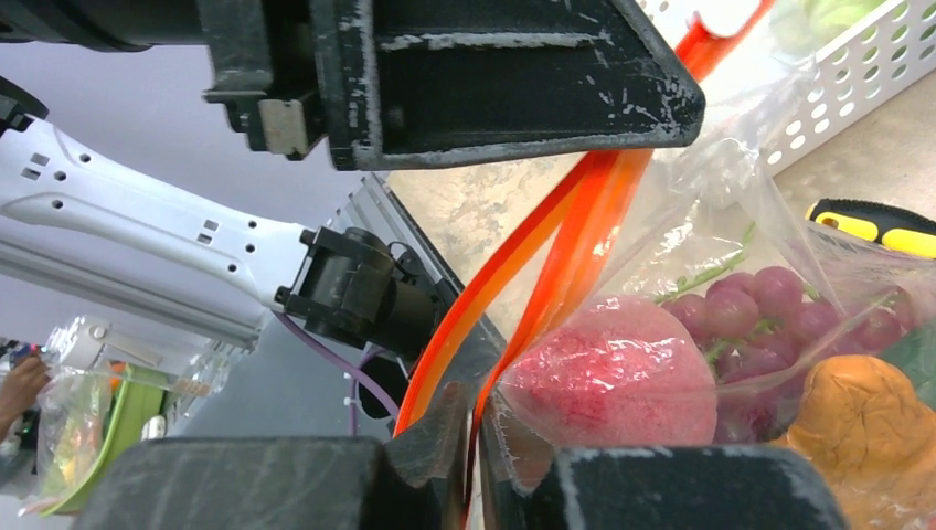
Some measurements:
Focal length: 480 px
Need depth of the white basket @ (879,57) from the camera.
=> 255 mm
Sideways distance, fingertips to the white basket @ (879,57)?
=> 221 mm to the right
